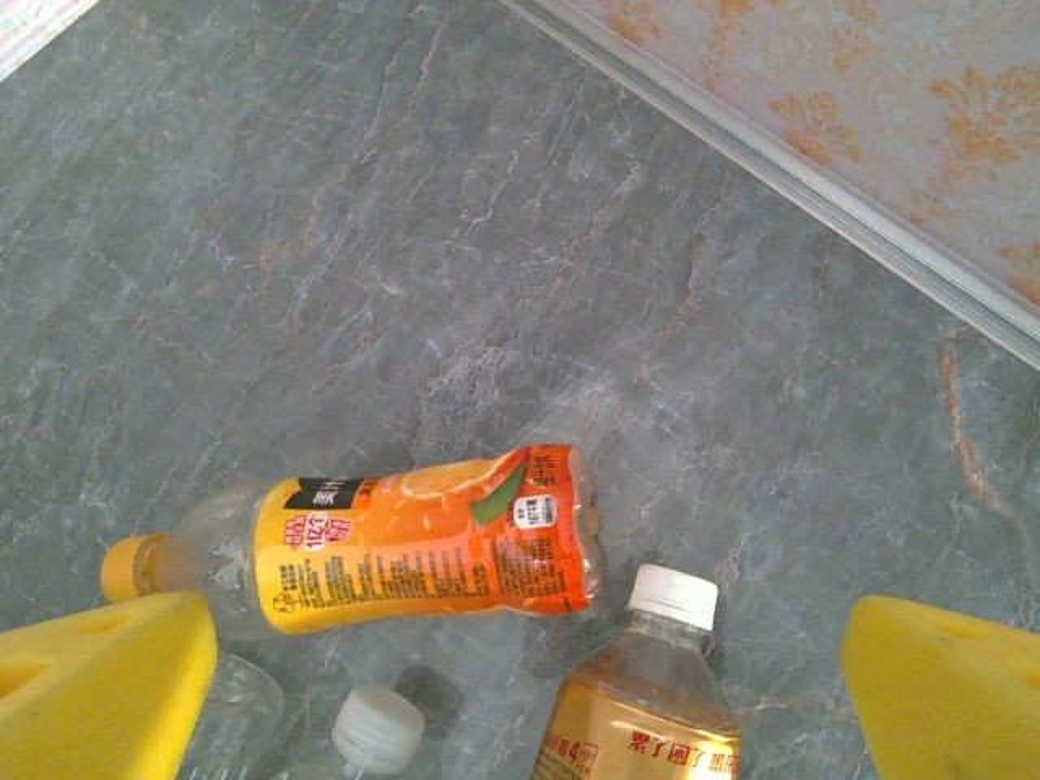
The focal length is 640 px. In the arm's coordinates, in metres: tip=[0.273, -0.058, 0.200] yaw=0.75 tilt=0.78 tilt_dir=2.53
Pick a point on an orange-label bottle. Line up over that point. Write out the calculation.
Orange-label bottle: pixel (475, 535)
Spot straight below the gripper: (617, 598)
Error right in the picture ≈ -0.045 m
Error up in the picture ≈ 0.022 m
Picture right, in the arm's axes = (cos(yaw), sin(yaw)) = (cos(0.75), sin(0.75)) = (0.732, 0.682)
Picture up, in the arm's axes = (-sin(yaw), cos(yaw)) = (-0.682, 0.732)
Move = error right * picture right + error up * picture up = -0.045 * (0.732, 0.682) + 0.022 * (-0.682, 0.732) = (-0.048, -0.015) m
Target = tip + move = (0.273, -0.058) + (-0.048, -0.015) = (0.225, -0.073) m
Length of the move = sqrt((-0.048)^2 + (-0.015)^2) = 0.050 m
Lined up before moving (within 0.02 m)? 0.050 >= 0.02, so no
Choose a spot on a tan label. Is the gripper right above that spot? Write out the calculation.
Tan label: pixel (602, 738)
Spot straight below the gripper: (617, 598)
Error right in the picture ≈ -0.001 m
Error up in the picture ≈ -0.040 m
Picture right, in the arm's axes = (cos(yaw), sin(yaw)) = (cos(0.75), sin(0.75)) = (0.732, 0.682)
Picture up, in the arm's axes = (-sin(yaw), cos(yaw)) = (-0.682, 0.732)
Move = error right * picture right + error up * picture up = -0.001 * (0.732, 0.682) + (-0.040) * (-0.682, 0.732) = (0.027, -0.030) m
Target = tip + move = (0.273, -0.058) + (0.027, -0.030) = (0.300, -0.088) m
Length of the move = sqrt(0.027^2 + (-0.030)^2) = 0.040 m
Lined up (within 0.02 m)? 0.040 >= 0.02, so no
